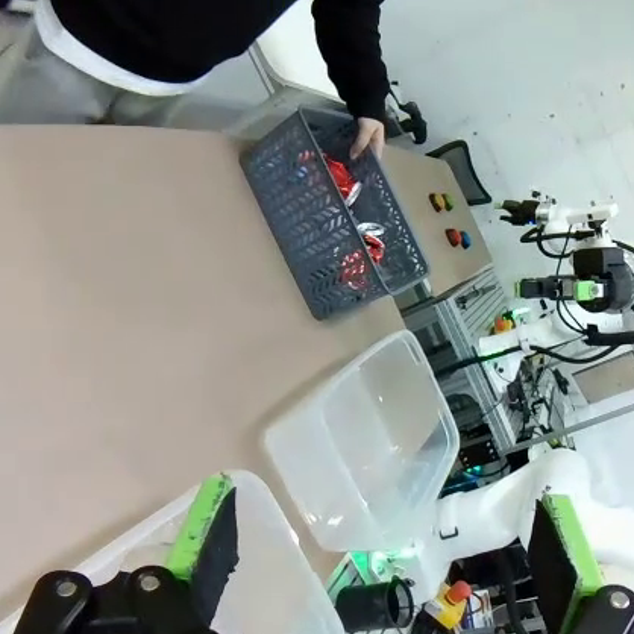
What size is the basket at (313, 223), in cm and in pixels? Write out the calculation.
True size ≈ 28.6 cm
Edges: (287, 118), (374, 298)
Apparent size = √((374 - 287)² + (298 - 118)²) = 200 px
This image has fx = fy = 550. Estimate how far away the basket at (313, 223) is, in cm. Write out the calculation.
Depth = focal length × true size / apparent size = 550 × 28.6 / 200 = 78.7 cm
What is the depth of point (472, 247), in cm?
254.5
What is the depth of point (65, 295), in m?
0.46
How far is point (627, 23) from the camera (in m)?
2.85
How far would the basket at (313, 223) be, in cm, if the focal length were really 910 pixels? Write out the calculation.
Depth = focal length × true size / apparent size = 910 × 28.6 / 200 = 130.1 cm
